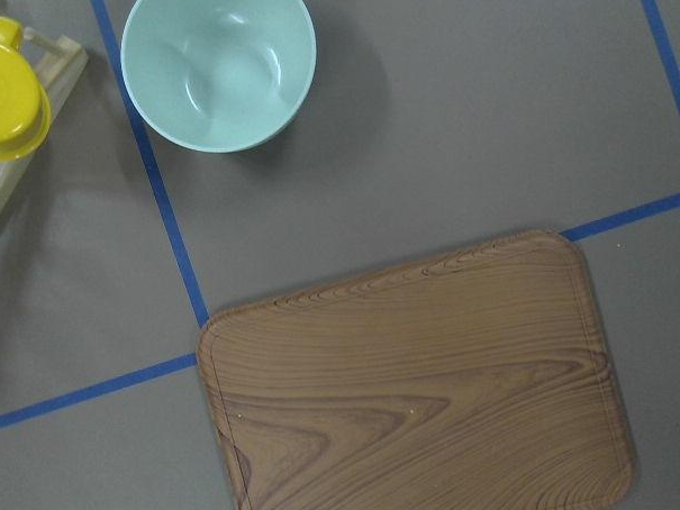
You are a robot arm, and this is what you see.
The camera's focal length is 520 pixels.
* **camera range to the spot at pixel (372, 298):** 391 millimetres
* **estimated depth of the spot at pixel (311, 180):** 409 millimetres
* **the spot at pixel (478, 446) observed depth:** 382 millimetres
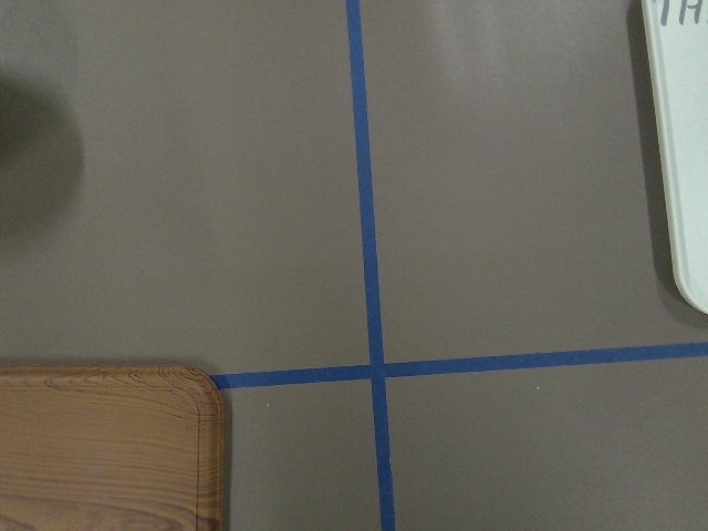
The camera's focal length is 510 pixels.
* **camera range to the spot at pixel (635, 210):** 374 millimetres
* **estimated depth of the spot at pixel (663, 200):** 375 millimetres
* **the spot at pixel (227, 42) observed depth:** 382 millimetres
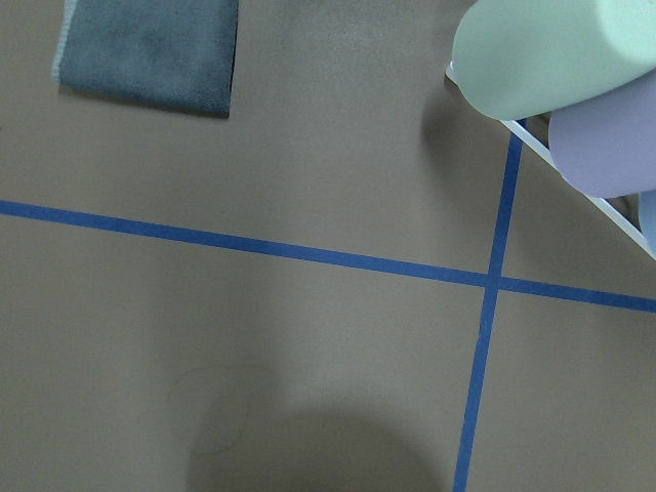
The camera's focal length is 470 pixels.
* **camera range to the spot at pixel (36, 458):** 351 millimetres
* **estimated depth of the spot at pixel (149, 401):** 352 millimetres
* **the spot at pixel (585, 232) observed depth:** 356 millimetres
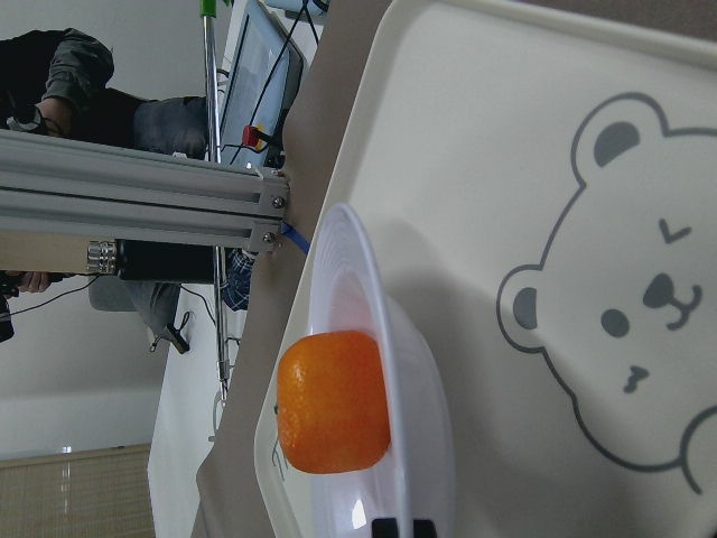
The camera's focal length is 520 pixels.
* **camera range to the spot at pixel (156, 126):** 1221 millimetres
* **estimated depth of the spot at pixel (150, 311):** 1377 millimetres
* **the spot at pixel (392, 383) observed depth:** 156 millimetres
